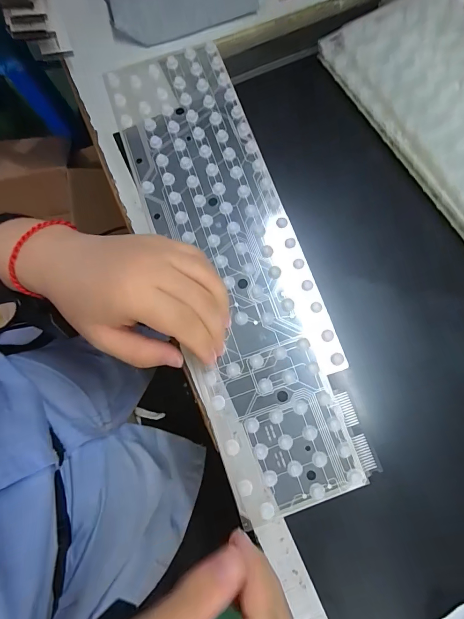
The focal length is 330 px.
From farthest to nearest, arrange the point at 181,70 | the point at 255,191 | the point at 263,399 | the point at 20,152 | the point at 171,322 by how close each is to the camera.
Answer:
the point at 20,152 → the point at 181,70 → the point at 255,191 → the point at 263,399 → the point at 171,322

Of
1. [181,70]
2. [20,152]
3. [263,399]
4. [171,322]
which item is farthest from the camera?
[20,152]

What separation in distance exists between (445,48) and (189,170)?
0.249 metres

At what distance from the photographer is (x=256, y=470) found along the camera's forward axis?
24.0 cm

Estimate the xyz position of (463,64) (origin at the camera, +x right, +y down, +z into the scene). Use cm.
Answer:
(20.0, -21.1, 27.2)

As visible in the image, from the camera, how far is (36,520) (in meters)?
0.247

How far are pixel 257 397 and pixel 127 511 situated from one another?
0.693 feet

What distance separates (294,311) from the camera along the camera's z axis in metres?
0.260

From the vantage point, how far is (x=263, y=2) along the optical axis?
0.327m

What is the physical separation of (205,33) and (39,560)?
46.3cm

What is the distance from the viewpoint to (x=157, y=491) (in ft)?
1.259

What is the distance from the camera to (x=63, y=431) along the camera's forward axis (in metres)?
0.322

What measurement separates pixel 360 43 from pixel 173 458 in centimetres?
47.4

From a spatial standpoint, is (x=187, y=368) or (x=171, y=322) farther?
(x=187, y=368)

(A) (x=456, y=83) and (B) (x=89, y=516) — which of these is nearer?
(A) (x=456, y=83)

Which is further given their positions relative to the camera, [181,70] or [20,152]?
[20,152]

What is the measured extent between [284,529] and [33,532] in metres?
0.174

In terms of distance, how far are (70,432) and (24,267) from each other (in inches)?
6.53

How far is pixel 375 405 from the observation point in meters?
0.259

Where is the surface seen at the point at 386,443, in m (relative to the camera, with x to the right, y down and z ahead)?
(0.120, 0.103, 0.252)

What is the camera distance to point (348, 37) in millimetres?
284

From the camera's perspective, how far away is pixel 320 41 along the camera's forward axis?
0.292m

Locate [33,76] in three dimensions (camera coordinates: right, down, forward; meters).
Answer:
(-0.511, -0.601, 0.874)
